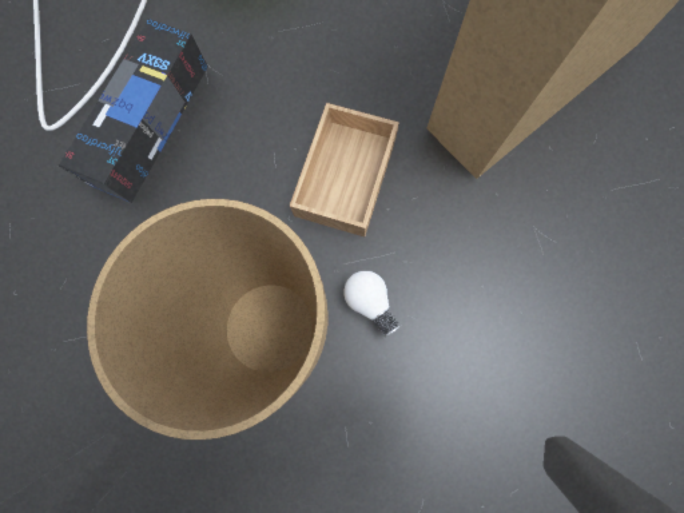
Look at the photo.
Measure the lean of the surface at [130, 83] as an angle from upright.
90°
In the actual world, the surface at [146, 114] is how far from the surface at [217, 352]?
142 millimeters
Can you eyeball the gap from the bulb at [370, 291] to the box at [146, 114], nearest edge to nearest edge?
144 millimeters
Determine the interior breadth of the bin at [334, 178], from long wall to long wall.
40 millimeters
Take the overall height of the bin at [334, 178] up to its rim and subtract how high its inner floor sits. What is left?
16 millimeters
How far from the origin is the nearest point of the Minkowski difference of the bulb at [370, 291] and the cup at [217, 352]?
16 millimeters
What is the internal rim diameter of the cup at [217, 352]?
72 millimeters
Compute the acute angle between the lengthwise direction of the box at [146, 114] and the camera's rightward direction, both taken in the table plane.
67°
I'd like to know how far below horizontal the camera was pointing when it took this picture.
77°
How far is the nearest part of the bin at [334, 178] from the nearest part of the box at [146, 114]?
91 millimeters
